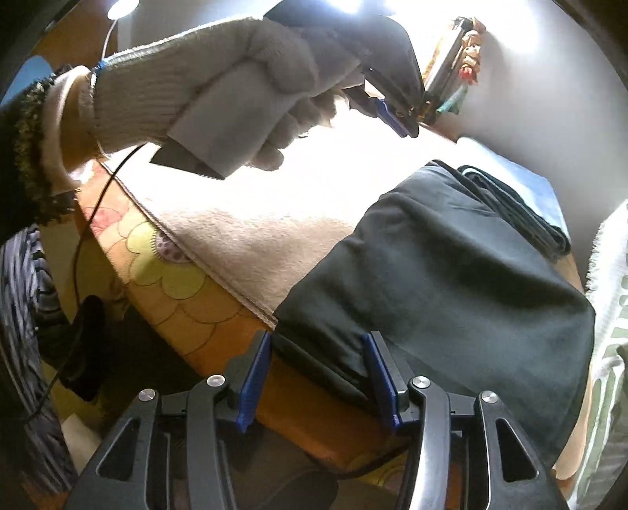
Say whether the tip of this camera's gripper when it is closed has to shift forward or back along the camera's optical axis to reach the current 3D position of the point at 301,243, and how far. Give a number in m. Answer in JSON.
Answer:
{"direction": "forward", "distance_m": 0.053}

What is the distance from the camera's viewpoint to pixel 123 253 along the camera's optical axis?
0.483ft

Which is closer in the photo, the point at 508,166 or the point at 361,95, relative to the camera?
the point at 361,95

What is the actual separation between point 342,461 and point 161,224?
21.1 cm

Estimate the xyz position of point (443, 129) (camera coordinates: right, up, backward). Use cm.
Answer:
(30.0, 33.2, -44.4)

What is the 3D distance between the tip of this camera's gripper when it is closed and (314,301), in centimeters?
2.1

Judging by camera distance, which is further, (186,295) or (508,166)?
(508,166)

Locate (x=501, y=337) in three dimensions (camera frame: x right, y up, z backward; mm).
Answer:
(124, -44, -123)

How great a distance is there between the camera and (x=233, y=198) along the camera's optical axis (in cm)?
19.3

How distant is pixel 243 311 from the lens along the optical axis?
0.147 m

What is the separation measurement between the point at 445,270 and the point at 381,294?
5.5 cm

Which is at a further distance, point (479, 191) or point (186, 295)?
point (479, 191)

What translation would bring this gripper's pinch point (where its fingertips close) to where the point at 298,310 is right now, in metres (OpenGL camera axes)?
(-0.011, 0.015, -0.007)

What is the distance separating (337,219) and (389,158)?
15.0 cm

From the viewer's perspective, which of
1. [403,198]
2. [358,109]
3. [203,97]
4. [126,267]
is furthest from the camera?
[358,109]

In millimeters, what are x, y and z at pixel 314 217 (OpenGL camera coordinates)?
(-1, 44, -199)

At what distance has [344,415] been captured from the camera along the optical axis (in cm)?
12.3

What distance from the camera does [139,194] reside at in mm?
177

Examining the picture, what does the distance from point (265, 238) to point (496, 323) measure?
0.585ft

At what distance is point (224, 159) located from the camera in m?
0.117

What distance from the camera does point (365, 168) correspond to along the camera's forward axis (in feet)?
0.838

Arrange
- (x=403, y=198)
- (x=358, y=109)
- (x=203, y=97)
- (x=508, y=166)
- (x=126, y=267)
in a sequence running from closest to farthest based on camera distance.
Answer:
(x=203, y=97)
(x=126, y=267)
(x=403, y=198)
(x=358, y=109)
(x=508, y=166)

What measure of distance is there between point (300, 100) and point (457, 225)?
0.150 meters

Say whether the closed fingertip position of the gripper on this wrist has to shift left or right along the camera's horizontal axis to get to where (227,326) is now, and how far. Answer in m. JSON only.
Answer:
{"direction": "left", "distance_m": 0.055}

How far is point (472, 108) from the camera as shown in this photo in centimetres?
39.2

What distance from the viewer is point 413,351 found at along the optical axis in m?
0.124

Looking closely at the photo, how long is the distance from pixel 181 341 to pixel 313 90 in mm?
173
